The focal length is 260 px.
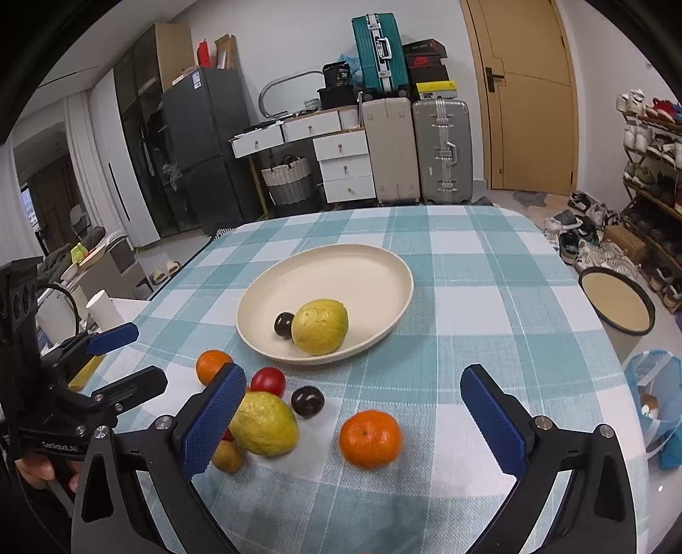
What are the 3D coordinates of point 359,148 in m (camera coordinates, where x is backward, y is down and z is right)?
(-1.459, -0.921, 0.041)

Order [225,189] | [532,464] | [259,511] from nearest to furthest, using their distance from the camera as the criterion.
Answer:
[532,464], [259,511], [225,189]

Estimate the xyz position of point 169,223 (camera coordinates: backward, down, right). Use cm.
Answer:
(-221.4, -77.8, -196.7)

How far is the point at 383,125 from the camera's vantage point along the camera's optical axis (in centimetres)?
132.7

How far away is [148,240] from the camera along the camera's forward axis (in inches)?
94.13

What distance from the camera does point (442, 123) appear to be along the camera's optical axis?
1225mm

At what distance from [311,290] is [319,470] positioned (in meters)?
0.21

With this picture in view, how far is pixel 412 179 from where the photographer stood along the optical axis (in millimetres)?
1529

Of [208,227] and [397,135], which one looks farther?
[208,227]

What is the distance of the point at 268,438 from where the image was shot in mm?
144

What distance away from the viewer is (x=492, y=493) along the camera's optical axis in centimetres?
11.5

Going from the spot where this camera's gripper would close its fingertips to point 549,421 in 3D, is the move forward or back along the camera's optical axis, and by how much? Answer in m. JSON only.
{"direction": "back", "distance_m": 0.070}

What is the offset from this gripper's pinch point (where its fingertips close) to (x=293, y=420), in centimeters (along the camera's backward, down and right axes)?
(-3.3, 4.9, -4.2)

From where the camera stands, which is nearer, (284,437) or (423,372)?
(284,437)

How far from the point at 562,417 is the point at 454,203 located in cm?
162.5

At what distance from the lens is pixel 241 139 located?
1487 mm

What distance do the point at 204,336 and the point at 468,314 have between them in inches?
12.24

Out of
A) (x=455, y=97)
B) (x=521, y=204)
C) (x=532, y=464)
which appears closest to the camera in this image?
(x=532, y=464)

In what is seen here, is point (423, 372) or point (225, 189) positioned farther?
point (225, 189)

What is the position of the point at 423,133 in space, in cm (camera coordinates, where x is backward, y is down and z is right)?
(-130.6, -96.9, 42.1)

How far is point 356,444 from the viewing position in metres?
0.14

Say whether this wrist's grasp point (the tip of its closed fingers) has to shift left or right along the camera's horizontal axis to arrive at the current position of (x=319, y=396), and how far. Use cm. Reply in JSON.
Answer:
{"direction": "left", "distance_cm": 2.7}

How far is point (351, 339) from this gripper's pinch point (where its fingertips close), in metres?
0.12

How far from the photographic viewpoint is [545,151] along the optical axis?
1460mm

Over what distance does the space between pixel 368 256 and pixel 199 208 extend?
2228 mm

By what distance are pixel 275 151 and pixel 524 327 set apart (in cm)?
231.1

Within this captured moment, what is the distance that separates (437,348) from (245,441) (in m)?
0.17
